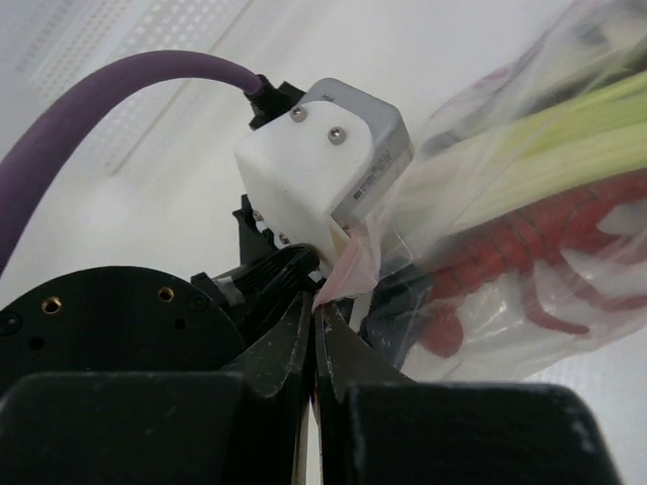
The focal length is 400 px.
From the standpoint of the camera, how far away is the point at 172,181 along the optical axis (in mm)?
374

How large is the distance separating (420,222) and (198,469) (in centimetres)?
25.2

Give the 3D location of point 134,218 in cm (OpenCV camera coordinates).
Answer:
(-18.2, -2.6, 38.1)

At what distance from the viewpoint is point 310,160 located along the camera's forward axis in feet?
0.432

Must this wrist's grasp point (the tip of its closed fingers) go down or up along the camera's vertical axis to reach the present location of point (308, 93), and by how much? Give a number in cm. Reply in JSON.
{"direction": "up", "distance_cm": 7.4}

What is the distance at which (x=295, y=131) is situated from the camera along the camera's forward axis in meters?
0.135

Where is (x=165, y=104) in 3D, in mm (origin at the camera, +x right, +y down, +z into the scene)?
(-155, -138, 385)

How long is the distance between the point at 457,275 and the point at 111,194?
0.339 m

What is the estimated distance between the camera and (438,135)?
0.298m

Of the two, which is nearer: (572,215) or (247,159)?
(247,159)

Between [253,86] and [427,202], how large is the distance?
0.557 ft

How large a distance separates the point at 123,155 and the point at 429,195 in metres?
0.297

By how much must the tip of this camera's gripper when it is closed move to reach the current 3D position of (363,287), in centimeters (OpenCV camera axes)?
(2.0, -0.3, 1.1)

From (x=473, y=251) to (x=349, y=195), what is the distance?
0.509ft

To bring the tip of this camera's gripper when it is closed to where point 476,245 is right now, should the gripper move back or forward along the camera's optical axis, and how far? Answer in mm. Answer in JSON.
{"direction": "forward", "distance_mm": 105}

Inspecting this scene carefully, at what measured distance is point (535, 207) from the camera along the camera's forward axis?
0.813 feet

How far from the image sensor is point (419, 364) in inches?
10.56

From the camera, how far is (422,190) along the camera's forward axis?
0.278 meters

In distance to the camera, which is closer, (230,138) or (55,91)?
(230,138)

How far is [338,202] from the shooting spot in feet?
0.419

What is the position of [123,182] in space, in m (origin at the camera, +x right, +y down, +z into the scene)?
(-0.200, -0.064, 0.394)

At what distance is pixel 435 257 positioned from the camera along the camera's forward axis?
0.262 metres

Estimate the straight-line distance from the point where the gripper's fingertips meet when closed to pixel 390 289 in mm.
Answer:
47

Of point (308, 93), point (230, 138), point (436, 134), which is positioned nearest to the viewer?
point (308, 93)

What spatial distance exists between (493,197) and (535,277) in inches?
2.26

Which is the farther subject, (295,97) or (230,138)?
(230,138)

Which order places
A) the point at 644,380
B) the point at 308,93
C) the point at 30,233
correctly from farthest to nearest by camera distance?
the point at 30,233 > the point at 644,380 > the point at 308,93
